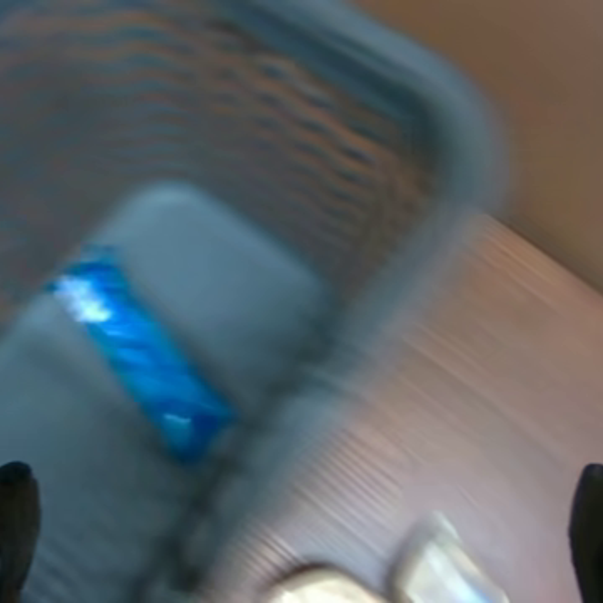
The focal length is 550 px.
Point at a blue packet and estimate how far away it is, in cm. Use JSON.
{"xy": [181, 404], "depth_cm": 45.3}
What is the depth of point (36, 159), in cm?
41.4
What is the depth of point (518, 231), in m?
0.569
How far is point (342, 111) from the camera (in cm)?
31.6
